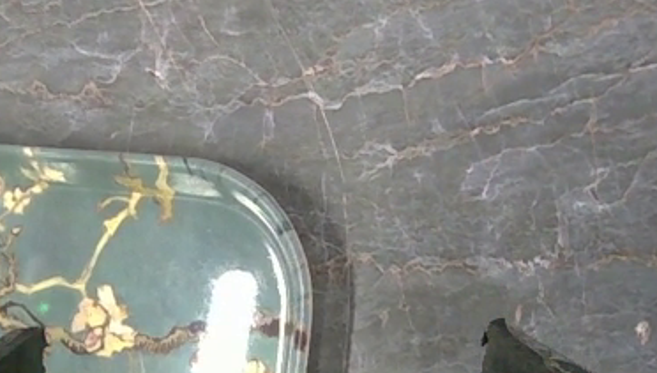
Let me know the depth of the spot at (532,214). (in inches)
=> 8.9 inches
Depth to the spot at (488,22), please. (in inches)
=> 9.3 inches
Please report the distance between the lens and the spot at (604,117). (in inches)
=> 8.8 inches
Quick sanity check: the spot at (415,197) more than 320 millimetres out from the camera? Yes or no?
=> no
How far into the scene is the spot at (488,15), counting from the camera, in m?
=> 0.237 metres
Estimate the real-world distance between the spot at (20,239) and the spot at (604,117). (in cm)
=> 19.8 centimetres
